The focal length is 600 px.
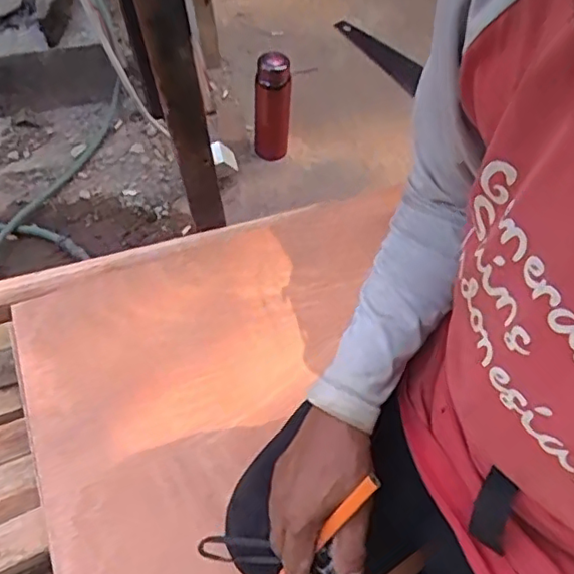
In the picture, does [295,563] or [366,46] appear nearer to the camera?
[295,563]

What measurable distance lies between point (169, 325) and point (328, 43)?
3.520 ft

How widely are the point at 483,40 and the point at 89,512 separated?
669mm

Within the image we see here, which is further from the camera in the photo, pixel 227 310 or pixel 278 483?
pixel 227 310

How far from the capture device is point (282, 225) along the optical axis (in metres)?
0.995

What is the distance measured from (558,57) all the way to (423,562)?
1.718 ft

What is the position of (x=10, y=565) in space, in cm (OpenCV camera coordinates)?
(-33.7, 34.0, 73.6)

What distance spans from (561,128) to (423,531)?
48.9 centimetres

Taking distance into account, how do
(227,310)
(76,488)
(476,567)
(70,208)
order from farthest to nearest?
1. (70,208)
2. (227,310)
3. (76,488)
4. (476,567)

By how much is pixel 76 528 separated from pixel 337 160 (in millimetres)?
987

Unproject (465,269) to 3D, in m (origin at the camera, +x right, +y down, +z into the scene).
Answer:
(0.110, -0.011, 0.373)

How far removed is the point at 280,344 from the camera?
2.785 feet

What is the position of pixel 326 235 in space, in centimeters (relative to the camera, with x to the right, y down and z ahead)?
(6.2, -8.1, 95.0)

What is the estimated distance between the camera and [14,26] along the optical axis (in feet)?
4.811

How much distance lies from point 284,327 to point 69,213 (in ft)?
2.157

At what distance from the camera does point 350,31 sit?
37.42 inches

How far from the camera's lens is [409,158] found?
135.0 cm

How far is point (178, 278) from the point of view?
36.94 inches

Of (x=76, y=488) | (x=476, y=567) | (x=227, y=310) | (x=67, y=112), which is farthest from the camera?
(x=67, y=112)

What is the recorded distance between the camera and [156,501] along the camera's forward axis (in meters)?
0.735

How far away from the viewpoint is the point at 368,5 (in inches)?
71.99

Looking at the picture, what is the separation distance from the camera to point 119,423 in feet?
2.592
